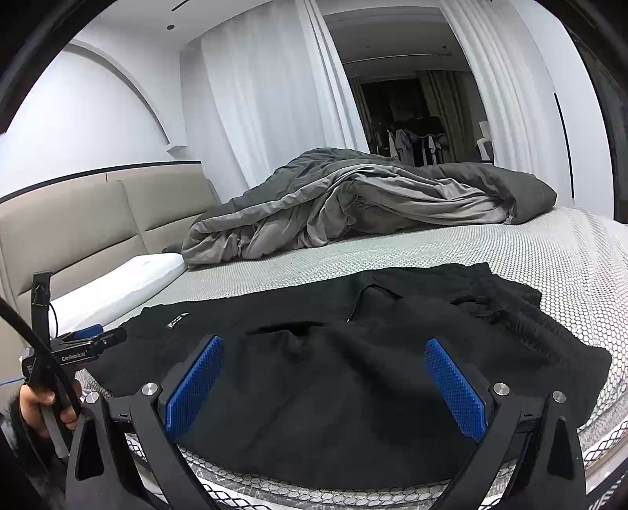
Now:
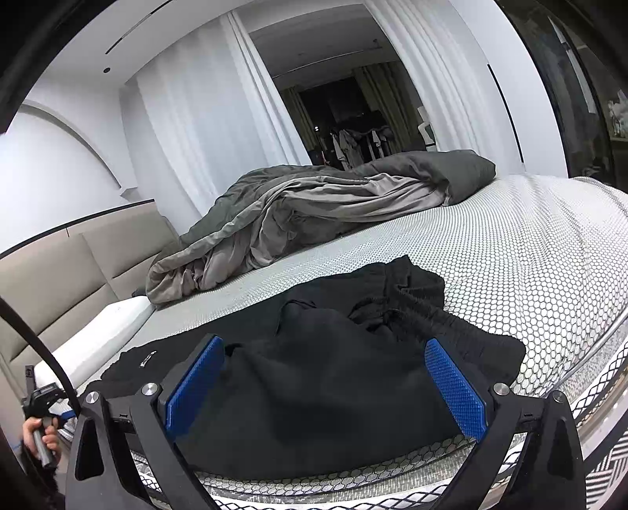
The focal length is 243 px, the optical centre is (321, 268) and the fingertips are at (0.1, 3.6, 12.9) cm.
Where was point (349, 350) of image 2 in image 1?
[483, 342]
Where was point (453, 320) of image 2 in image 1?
[559, 329]
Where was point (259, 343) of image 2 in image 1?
[344, 323]
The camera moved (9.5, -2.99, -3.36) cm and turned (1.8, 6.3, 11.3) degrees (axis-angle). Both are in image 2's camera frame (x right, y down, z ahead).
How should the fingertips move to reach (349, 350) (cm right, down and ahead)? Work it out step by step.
In image 1: (483, 342)
Lens distortion: too large to triangulate
Depth by eye ≈ 20.2 cm
Right of the camera ≈ 2.4 cm
Down from the camera ≈ 7.1 cm
Offset = (right, down, depth) - fingertips = (2.4, 7.1, 20.2) - (0.1, 3.6, 12.9) = (2.3, 3.5, 7.3) cm
Between the fingers? no
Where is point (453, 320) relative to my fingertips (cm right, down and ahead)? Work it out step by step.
In image 1: (559, 329)
Lens distortion: too large to triangulate
Depth by eye ≈ 19.6 cm
Right of the camera ≈ 12.1 cm
Down from the camera ≈ 4.7 cm
Offset = (right, down, depth) - fingertips = (12.1, 4.7, 19.6) - (0.1, 3.6, 12.9) = (12.0, 1.1, 6.7) cm
Between the fingers? no
